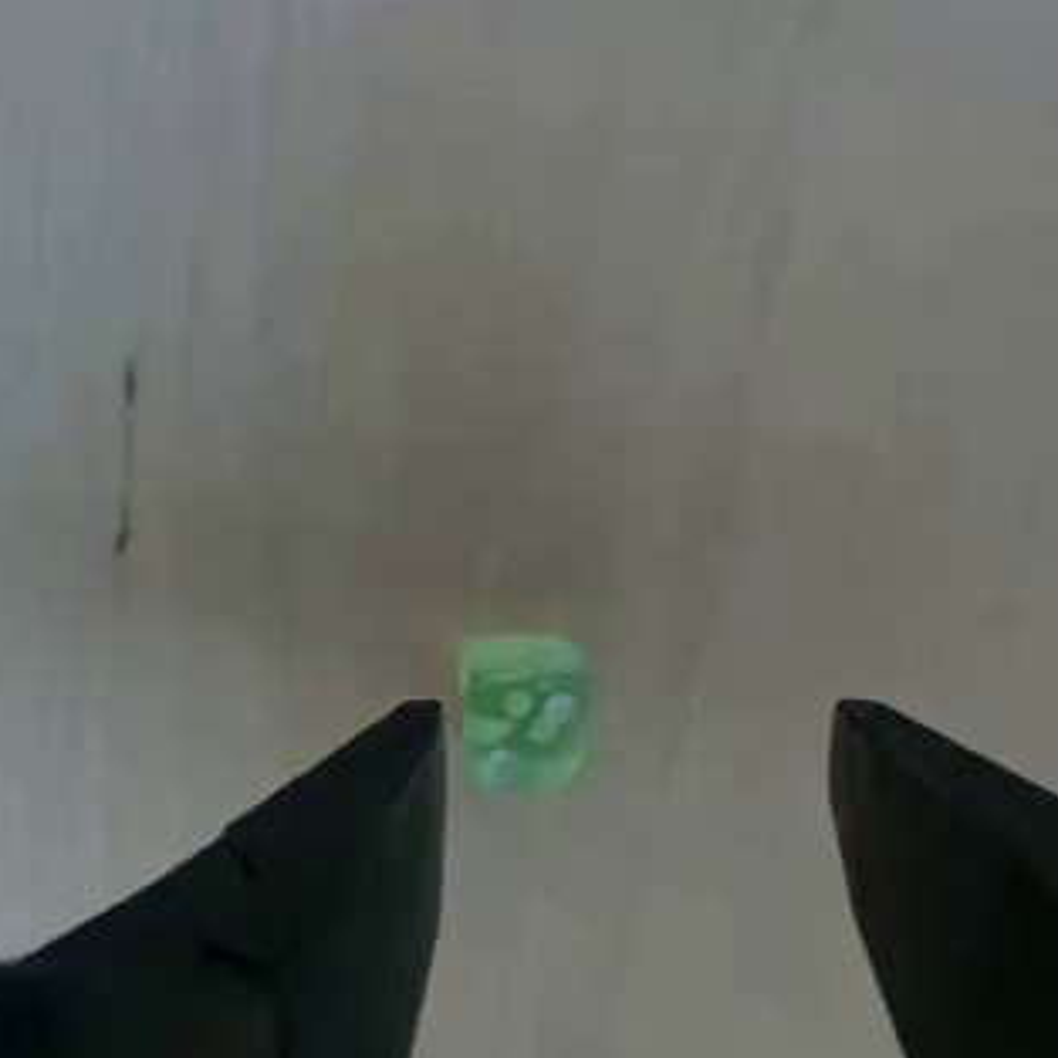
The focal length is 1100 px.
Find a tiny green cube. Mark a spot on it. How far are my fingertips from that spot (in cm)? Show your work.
Where the fingertips would meet: at (628, 751), depth: about 11.0 cm
Tiny green cube: at (522, 714), depth: about 12.6 cm
Ahead = object depth - fingertip depth = 12.6 - 11.0 = 1.6 cm
Right of the fingertips: about -1.1 cm
Down from the fingertips: about -0.1 cm
Distance = sqrt(ahead^2 + right^2 + down^2) = sqrt(1.6^2 + (-1.1)^2 + (-0.1)^2) = 1.9 cm
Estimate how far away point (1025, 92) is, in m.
0.120
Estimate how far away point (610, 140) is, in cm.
11.5
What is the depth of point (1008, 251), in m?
0.123
